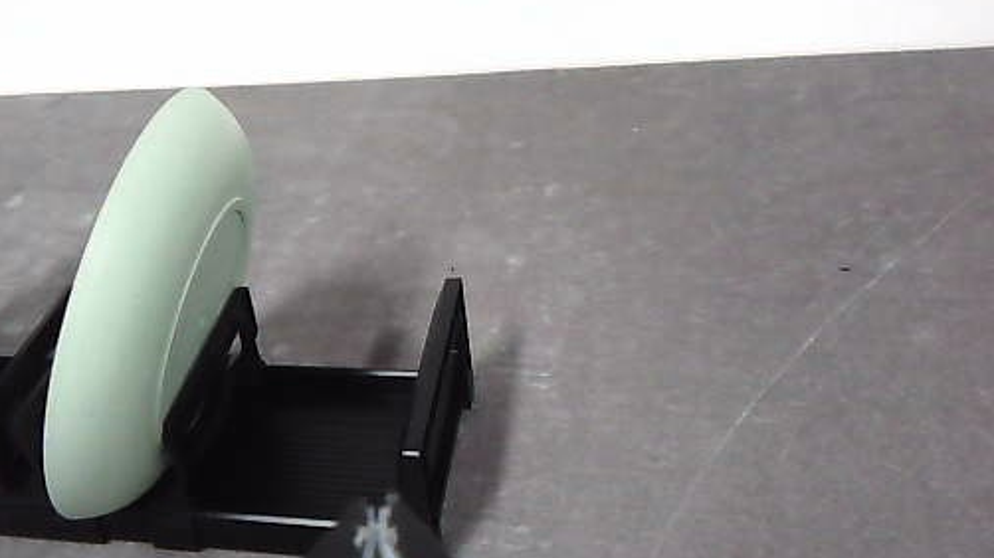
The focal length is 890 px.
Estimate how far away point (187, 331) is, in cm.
37.7
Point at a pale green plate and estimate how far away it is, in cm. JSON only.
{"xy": [167, 254], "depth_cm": 32.5}
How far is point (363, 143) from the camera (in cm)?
70.4
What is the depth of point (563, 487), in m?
0.420
